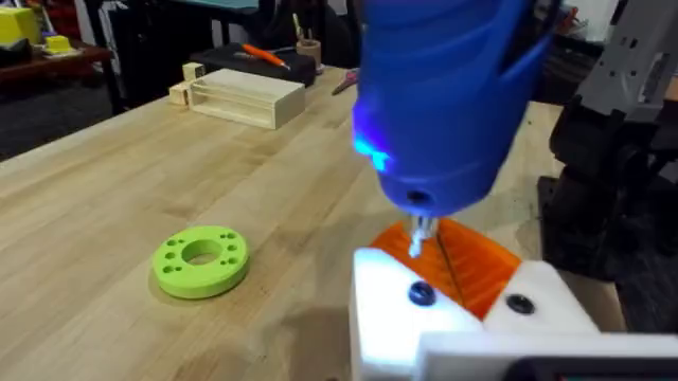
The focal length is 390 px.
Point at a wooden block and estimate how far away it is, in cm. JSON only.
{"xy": [241, 96], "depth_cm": 68.0}
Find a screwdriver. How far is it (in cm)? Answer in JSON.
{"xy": [260, 53], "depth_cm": 81.9}
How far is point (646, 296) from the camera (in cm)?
140.6
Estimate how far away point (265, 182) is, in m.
0.525
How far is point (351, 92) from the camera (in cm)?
86.0
